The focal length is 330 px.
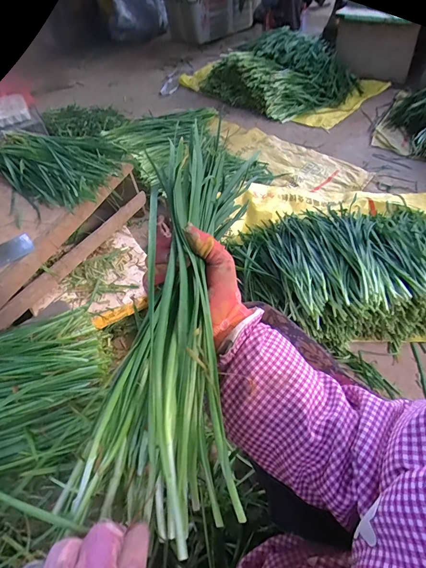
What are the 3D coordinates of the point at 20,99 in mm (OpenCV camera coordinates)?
(-789, -757, 1358)

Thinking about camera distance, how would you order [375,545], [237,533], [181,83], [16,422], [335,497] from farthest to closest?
[181,83]
[237,533]
[16,422]
[335,497]
[375,545]

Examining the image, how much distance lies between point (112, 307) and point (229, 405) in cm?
57.3

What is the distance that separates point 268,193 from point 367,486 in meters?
0.944

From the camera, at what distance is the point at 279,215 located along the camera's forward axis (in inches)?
39.51

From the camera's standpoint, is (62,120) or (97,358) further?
(62,120)

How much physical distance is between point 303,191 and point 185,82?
1.051 metres

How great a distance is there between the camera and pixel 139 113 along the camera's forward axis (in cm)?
160.9

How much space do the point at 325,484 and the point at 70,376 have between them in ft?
1.191

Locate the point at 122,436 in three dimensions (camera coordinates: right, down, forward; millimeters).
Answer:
(-68, 114, 249)

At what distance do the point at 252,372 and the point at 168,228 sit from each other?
0.161 m

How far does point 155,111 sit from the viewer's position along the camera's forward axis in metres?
1.610

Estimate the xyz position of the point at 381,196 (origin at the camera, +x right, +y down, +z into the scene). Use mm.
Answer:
(561, -292, 1106)

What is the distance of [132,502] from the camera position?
0.236 meters

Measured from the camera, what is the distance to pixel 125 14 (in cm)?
209.4

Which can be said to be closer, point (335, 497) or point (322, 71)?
point (335, 497)

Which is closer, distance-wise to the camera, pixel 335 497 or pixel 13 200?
pixel 335 497

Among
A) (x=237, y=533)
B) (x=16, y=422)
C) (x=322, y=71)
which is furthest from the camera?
(x=322, y=71)

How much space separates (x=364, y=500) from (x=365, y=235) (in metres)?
0.701

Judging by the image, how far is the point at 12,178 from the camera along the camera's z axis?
0.860 metres

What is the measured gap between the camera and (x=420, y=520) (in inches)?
7.64

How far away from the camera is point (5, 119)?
4.254ft

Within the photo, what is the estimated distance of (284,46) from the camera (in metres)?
1.352
